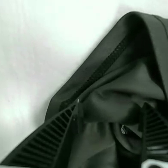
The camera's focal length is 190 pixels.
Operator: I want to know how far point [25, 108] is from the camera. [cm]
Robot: It's roughly 14.9 centimeters from the lens.
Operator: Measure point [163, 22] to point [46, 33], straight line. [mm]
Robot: They're about 73 millimeters apart.
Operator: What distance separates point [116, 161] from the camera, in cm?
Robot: Roughly 14.3 centimeters from the viewpoint.
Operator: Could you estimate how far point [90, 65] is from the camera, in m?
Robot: I'd say 0.132 meters.
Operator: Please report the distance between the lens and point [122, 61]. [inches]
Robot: 5.1 inches from the camera.
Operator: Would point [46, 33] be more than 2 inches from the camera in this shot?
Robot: yes
